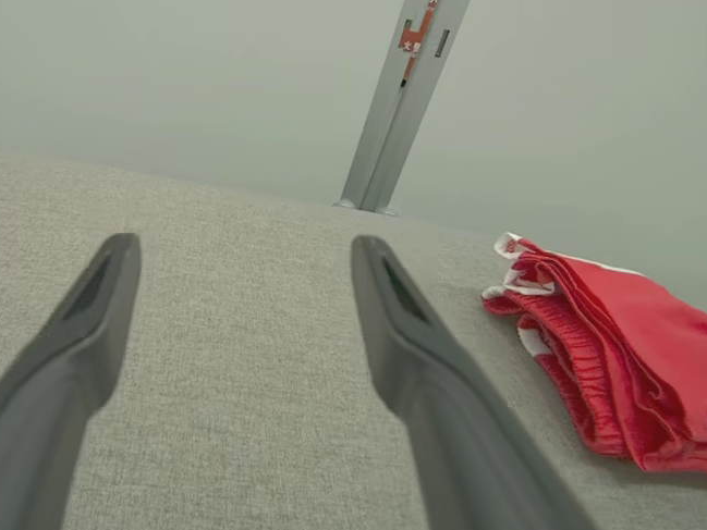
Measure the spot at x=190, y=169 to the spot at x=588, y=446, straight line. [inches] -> 23.9 in
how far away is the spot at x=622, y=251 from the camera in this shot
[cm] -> 94.9 cm
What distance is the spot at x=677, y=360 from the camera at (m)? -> 0.310 m
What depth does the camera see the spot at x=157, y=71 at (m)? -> 0.656 m
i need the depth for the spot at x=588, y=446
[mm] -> 296 mm
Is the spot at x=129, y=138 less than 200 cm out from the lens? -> yes
